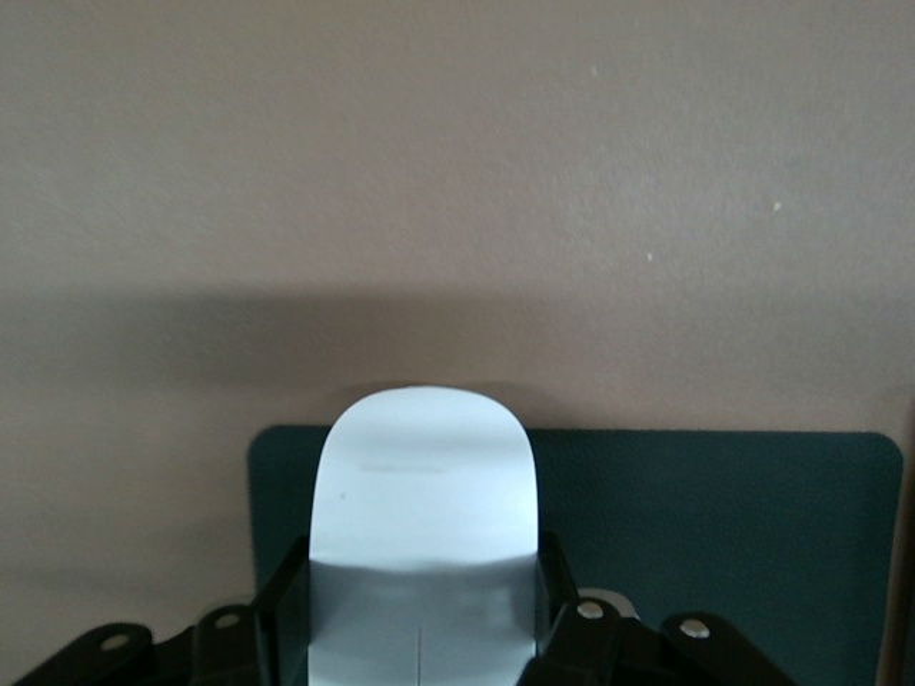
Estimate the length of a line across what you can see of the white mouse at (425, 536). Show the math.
Actual size ≈ 5.9 cm
Endpoints: (310, 536), (538, 536)
Size in pixels = 538 - 310 = 228 px
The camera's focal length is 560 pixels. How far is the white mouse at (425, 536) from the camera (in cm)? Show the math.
Distance = focal length · actual size / size in pixels = 560 · 5.9 / 228 = 14.5 cm
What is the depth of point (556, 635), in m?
0.10
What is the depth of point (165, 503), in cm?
18.1
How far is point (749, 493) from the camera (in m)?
0.18
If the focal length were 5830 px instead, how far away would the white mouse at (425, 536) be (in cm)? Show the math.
Distance = focal length · actual size / size in pixels = 5830 · 5.9 / 228 = 150.9 cm
